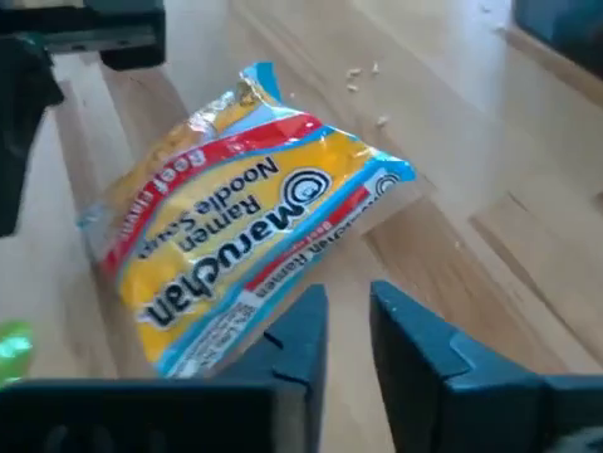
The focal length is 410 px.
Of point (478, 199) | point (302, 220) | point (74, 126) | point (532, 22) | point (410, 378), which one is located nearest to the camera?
point (410, 378)

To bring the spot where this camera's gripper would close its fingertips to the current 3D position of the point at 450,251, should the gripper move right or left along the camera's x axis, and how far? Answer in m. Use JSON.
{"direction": "right", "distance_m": 0.053}

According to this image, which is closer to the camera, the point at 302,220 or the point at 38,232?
the point at 302,220

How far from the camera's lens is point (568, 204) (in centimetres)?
17.7

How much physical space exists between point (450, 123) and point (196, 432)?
21.0 centimetres

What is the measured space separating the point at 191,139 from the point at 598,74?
20.7 centimetres

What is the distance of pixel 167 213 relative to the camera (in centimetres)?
17.7

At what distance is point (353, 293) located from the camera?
0.595ft

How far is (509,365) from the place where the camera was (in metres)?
0.06

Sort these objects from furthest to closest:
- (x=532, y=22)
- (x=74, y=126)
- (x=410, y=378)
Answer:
1. (x=74, y=126)
2. (x=532, y=22)
3. (x=410, y=378)

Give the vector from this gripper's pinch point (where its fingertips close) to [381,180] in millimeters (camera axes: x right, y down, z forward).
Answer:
(20, -38, 61)

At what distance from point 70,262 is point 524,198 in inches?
9.34

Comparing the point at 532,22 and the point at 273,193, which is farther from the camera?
the point at 532,22

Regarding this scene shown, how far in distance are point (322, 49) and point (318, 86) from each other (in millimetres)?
33

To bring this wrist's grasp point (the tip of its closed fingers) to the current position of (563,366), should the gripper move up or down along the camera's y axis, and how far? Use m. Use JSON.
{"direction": "down", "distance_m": 0.033}

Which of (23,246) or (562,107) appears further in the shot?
(23,246)

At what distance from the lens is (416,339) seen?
0.07 metres

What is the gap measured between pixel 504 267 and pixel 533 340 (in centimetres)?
3.1

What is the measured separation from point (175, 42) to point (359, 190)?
0.727ft

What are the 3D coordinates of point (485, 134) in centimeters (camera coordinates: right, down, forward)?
(9.4, -4.7, 20.4)

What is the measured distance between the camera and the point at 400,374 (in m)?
0.08

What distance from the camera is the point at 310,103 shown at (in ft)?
0.80

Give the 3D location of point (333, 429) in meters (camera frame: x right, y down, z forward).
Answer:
(0.013, 0.079, 0.157)

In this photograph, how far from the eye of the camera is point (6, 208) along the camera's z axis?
176 millimetres

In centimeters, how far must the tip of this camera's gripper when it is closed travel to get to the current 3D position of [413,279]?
7.8

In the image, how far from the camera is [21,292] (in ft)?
0.74

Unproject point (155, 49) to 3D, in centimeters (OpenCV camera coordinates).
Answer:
(-7.9, -9.5, 22.1)
